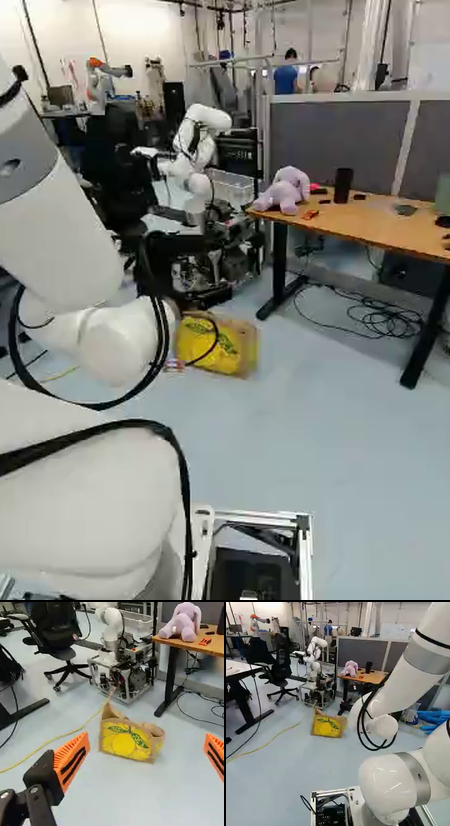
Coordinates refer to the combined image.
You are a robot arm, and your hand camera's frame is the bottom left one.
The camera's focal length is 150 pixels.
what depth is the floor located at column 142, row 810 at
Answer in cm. I'd say 84.0 centimetres.
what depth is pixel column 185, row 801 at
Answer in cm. I'd say 81.3 centimetres.
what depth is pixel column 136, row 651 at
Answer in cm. I'd say 123.5 centimetres.
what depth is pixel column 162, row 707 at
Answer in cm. I'd say 134.8 centimetres.
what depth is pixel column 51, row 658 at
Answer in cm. I'd say 263.3 centimetres.
